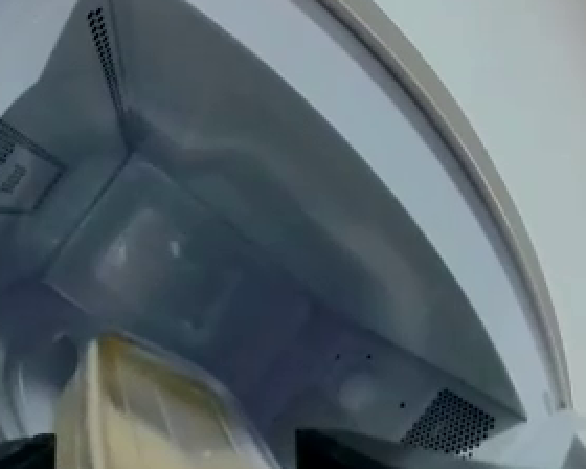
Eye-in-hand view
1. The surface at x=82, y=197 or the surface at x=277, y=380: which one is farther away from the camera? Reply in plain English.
The surface at x=277, y=380 is deeper.
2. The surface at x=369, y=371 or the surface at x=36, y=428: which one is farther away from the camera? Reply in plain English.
The surface at x=369, y=371 is deeper.
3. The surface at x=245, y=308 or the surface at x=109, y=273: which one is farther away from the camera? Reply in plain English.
The surface at x=245, y=308 is deeper.
